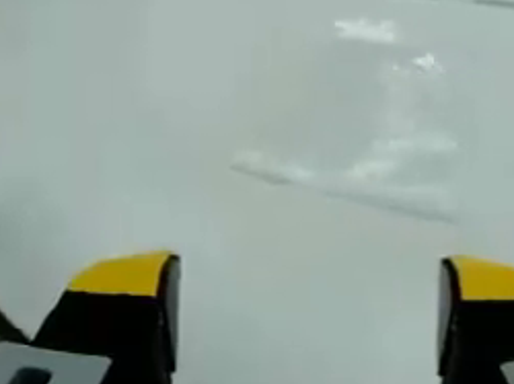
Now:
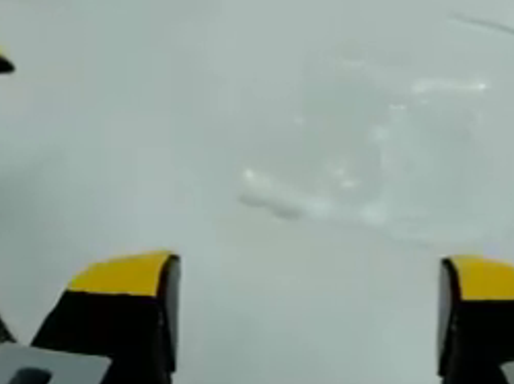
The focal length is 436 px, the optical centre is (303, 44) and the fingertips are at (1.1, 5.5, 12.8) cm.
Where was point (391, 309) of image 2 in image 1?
[382, 277]
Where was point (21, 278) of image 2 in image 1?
[22, 282]
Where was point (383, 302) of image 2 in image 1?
[373, 271]
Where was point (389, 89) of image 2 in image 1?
[347, 66]
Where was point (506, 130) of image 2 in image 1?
[460, 92]
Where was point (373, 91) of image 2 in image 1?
[331, 70]
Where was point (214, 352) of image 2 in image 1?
[218, 336]
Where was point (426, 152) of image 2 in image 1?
[390, 121]
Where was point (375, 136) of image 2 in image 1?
[339, 112]
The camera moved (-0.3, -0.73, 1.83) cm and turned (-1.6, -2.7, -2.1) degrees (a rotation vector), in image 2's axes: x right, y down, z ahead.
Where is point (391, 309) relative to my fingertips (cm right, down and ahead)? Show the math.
In image 1: (382, 277)
Lens distortion: too large to triangulate
Depth by eye ≈ 19.8 cm
Right of the camera ≈ 4.7 cm
Down from the camera ≈ 14.1 cm
Offset = (right, down, depth) - fingertips = (4.7, 14.1, 19.8) - (1.1, 5.5, 12.8) = (3.6, 8.6, 7.0) cm
Is that point where the fingertips would close? no
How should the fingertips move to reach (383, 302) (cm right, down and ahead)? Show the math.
In image 1: (373, 271)
Lens distortion: too large to triangulate
Depth by eye ≈ 20.2 cm
Right of the camera ≈ 4.3 cm
Down from the camera ≈ 13.9 cm
Offset = (right, down, depth) - fingertips = (4.3, 13.9, 20.2) - (1.1, 5.5, 12.8) = (3.2, 8.4, 7.4) cm
Is that point where the fingertips would close? no
